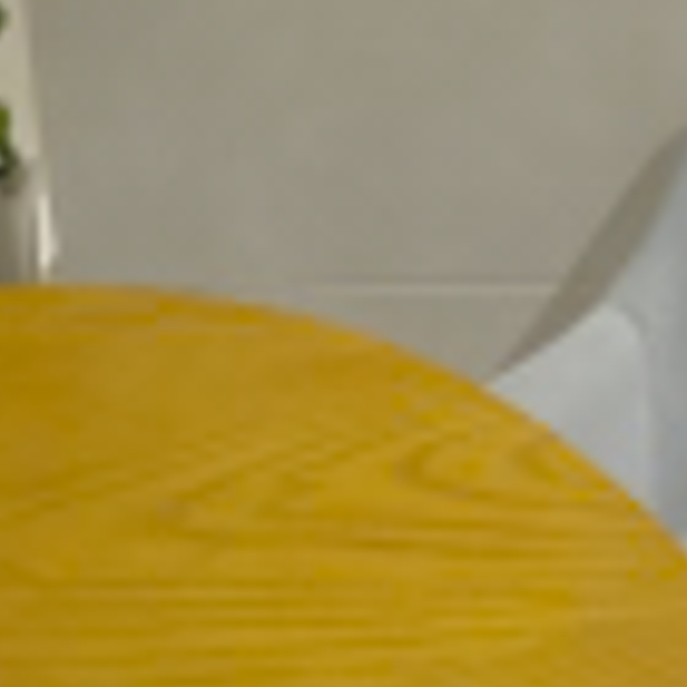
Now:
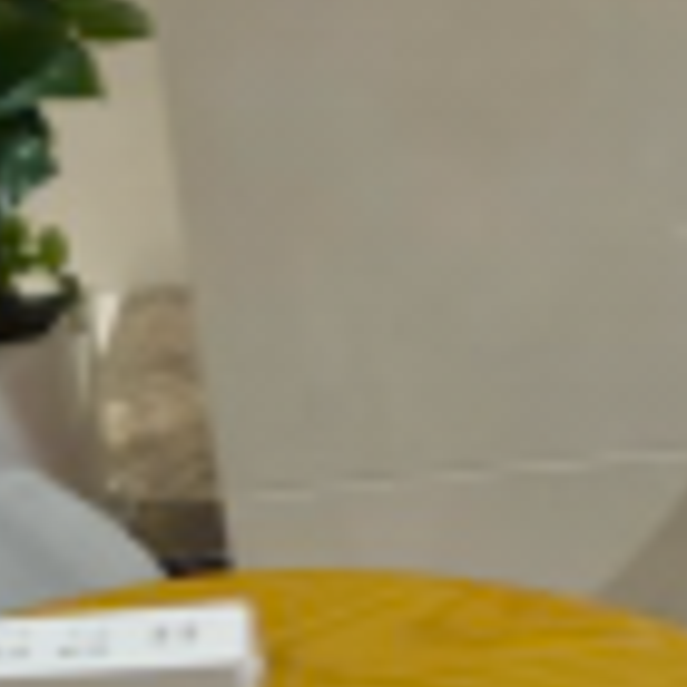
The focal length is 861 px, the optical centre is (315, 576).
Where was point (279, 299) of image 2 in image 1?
[114, 117]
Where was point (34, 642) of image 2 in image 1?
out of view
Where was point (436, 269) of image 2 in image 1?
[261, 92]
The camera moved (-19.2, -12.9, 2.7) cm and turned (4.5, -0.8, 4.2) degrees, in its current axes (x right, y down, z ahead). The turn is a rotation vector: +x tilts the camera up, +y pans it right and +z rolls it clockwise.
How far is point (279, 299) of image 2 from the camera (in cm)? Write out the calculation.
Match in image 1: (114, 117)
Lens distortion: too large to triangulate
Depth ≈ 78.3 cm
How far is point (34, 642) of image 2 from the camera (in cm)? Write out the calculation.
Match in image 1: out of view, so can't triangulate
Depth ≈ 42.6 cm
